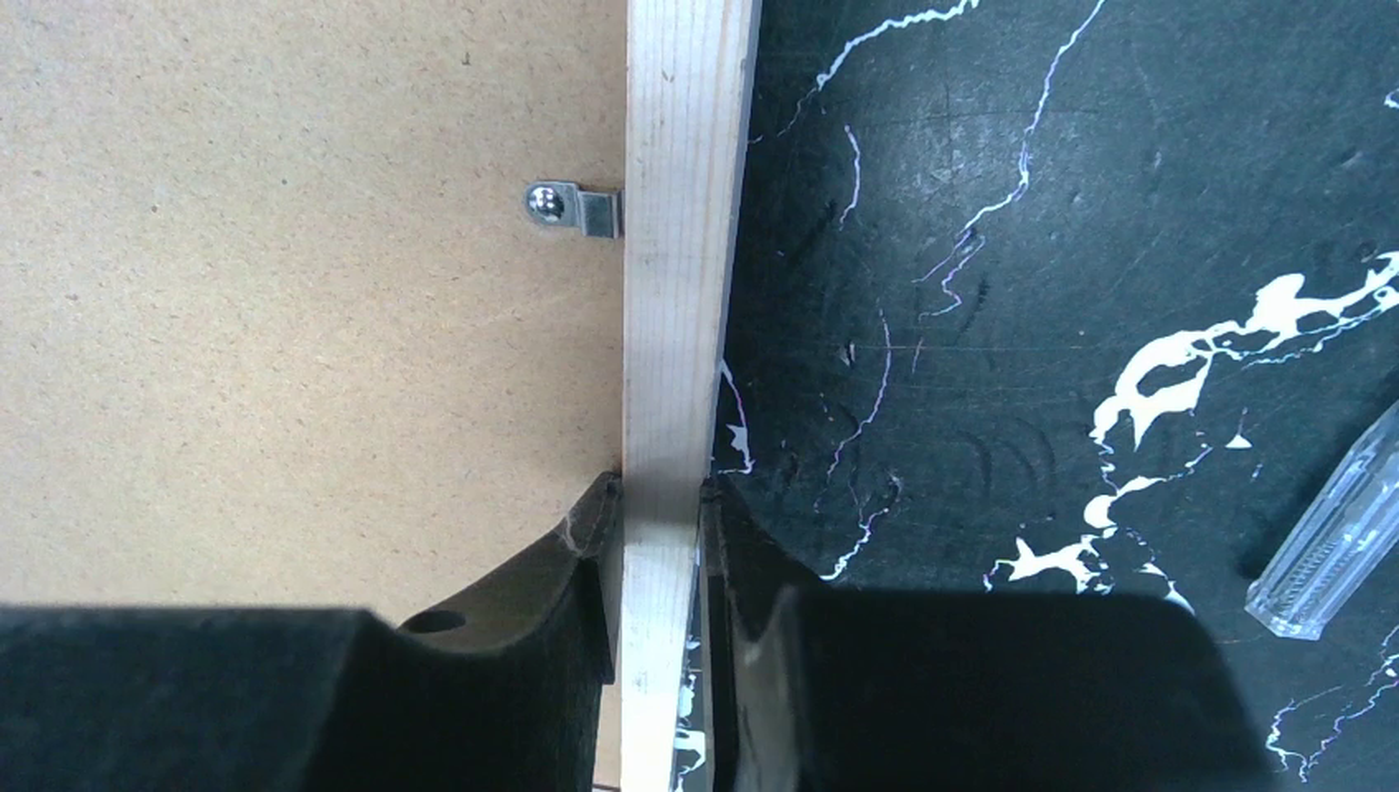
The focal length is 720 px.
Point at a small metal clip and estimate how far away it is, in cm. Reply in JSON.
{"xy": [566, 207], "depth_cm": 12.0}
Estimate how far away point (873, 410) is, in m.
0.143
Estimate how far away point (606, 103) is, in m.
0.109
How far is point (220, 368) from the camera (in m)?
0.152
